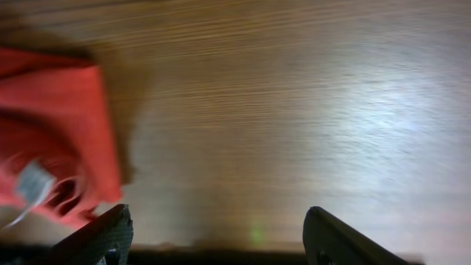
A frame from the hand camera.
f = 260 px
How far in front of the end effector tip, along its axis, is the cloth at [39, 115]?
Answer:
11.8 cm more.
The cloth at [39, 115] left of the gripper? (Y/N)
Answer:
Y
